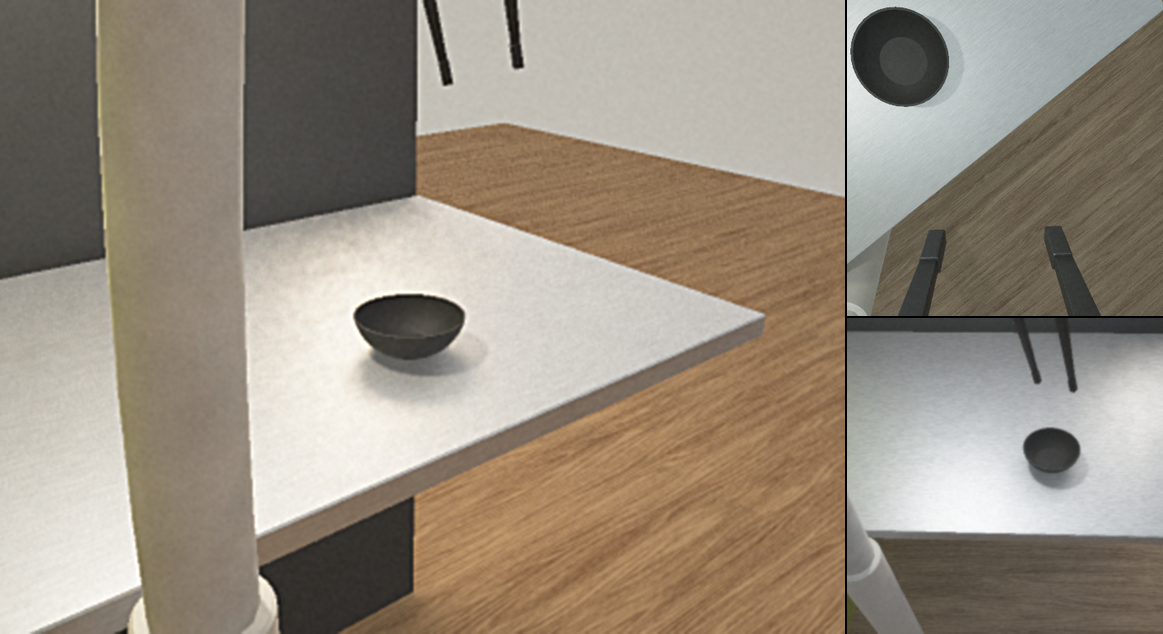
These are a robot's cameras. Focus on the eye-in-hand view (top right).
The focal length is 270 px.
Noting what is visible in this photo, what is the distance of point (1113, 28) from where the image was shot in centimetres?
45.4

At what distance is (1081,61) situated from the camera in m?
0.453

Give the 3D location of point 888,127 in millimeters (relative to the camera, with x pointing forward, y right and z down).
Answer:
(394, -174, -46)

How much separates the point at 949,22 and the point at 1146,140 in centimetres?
158.6

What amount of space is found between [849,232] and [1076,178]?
53.50 inches

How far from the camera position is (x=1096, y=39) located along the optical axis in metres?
0.451

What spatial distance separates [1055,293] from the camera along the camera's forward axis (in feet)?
5.840

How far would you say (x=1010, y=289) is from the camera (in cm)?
167.2

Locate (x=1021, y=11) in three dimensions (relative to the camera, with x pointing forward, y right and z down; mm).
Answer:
(407, 24, -219)

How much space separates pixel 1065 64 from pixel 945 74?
203 mm

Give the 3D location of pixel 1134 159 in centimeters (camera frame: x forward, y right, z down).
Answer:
(168.0, 78.3, 0.8)

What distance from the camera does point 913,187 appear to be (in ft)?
1.403

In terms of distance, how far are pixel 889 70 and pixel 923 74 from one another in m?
0.046

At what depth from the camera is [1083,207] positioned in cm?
166.6

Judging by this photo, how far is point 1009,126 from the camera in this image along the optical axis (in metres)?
0.447

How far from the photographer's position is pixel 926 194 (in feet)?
1.431
